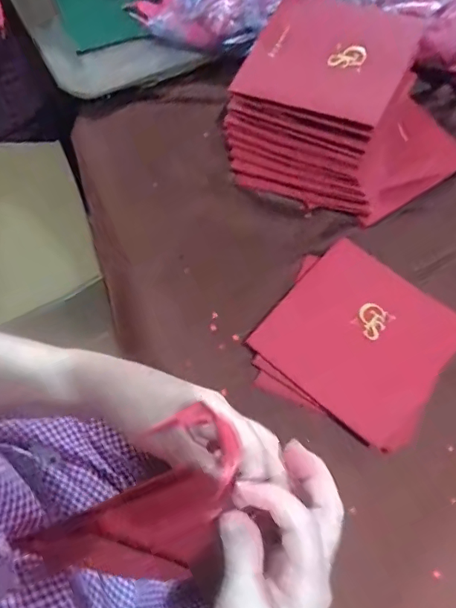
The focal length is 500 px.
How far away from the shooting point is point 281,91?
0.48m

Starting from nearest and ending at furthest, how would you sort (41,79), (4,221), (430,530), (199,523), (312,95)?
1. (199,523)
2. (430,530)
3. (312,95)
4. (41,79)
5. (4,221)

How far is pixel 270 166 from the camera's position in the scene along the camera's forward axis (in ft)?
1.68

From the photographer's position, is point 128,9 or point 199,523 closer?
point 199,523

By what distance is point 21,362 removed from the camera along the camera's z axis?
0.33 metres

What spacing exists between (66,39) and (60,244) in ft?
1.58

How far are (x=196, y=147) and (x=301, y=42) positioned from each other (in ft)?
0.43

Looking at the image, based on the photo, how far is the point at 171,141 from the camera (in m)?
0.53

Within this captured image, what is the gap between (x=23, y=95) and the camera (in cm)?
78.6

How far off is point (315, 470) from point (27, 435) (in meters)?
0.25

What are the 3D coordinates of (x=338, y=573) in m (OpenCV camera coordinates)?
(0.086, 0.217, 0.385)

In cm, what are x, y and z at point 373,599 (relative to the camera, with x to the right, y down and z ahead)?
(11.3, 23.6, 38.2)

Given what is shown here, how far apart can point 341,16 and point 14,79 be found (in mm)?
499

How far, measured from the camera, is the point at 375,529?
40.5 centimetres

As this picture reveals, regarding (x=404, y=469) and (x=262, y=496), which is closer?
(x=262, y=496)

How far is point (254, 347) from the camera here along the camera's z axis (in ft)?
1.44

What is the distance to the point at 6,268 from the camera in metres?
0.98

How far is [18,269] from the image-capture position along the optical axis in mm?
985

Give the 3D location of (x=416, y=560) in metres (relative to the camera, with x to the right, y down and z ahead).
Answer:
(0.150, 0.210, 0.397)

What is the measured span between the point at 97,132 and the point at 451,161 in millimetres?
360

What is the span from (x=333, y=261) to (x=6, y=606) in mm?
365

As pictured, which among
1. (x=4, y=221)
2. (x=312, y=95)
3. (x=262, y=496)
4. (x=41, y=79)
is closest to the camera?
(x=262, y=496)

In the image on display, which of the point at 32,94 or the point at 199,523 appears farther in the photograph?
the point at 32,94
